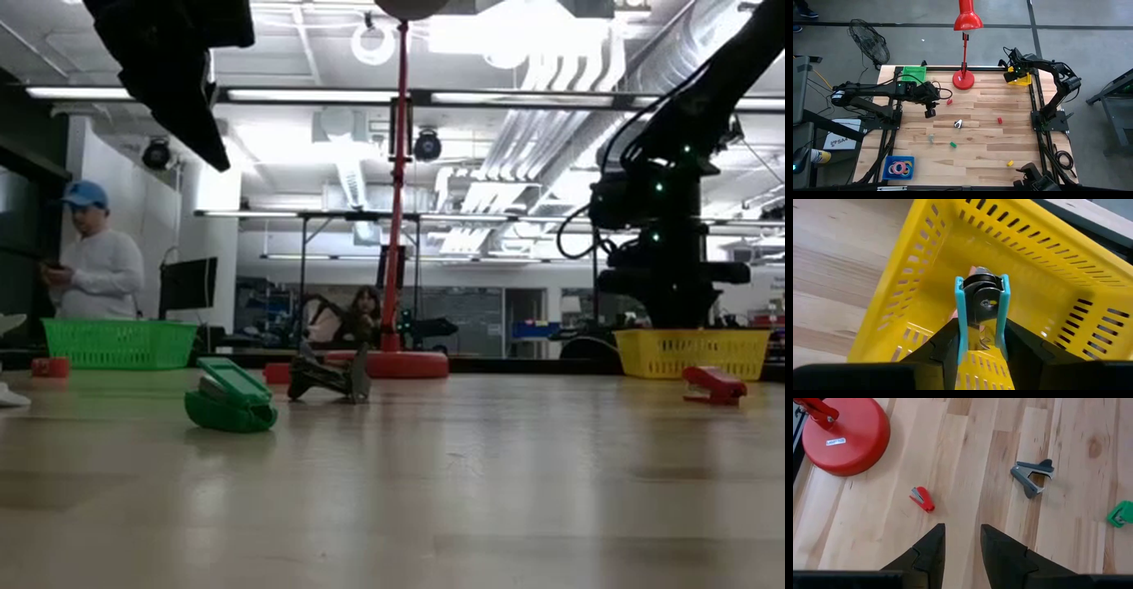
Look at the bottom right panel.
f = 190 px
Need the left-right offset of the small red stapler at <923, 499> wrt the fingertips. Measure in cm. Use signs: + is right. -4.4
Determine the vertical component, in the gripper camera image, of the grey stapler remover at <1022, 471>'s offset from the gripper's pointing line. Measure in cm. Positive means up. 0.5
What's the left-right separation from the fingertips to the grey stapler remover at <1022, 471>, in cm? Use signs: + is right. 9.9
